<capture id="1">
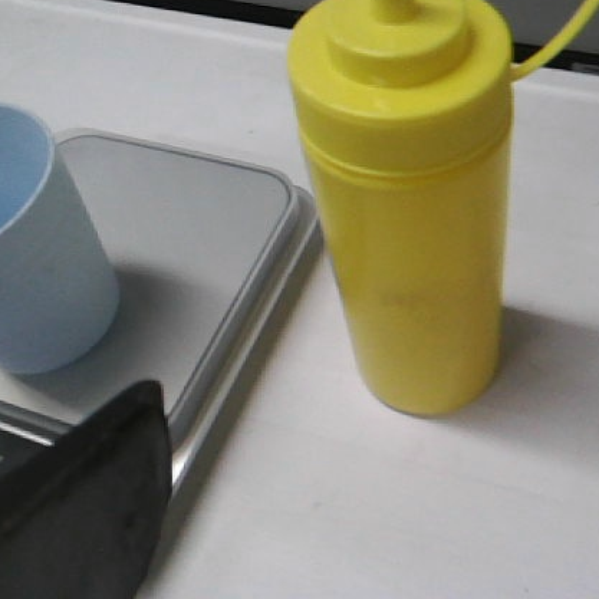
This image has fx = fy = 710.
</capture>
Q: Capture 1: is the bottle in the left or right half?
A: right
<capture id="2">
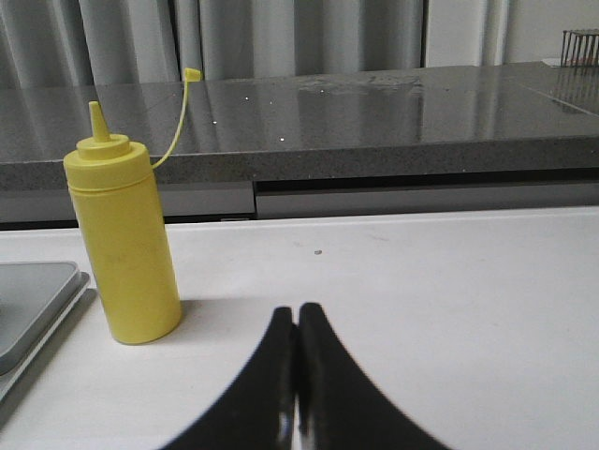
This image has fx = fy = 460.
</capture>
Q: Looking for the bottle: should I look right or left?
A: left
